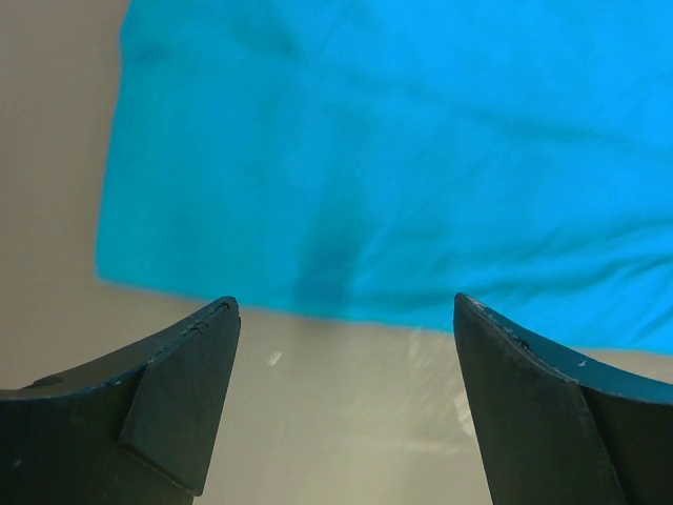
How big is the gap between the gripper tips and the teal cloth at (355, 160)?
I'd put it at 91 millimeters.
